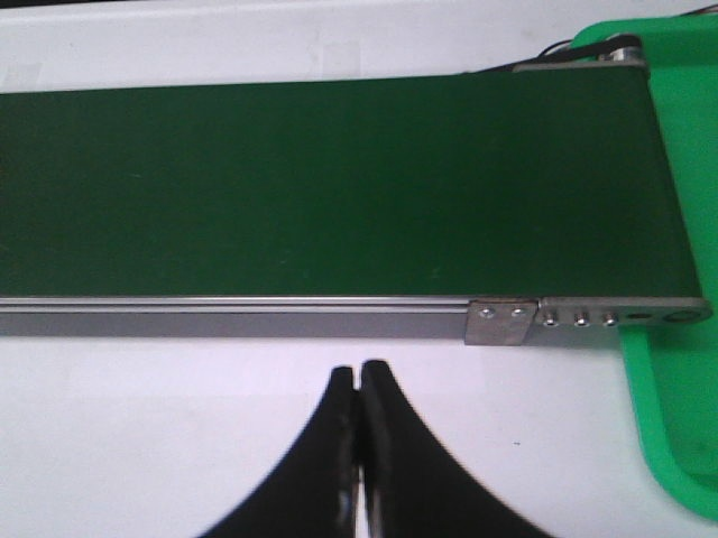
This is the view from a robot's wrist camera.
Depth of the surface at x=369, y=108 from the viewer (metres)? 0.338 m
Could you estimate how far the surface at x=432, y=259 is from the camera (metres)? 0.290 m
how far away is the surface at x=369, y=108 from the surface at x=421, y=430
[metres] 0.279 m
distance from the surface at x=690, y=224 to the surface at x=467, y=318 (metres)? 0.170 m
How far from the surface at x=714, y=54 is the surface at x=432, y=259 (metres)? 0.283 m
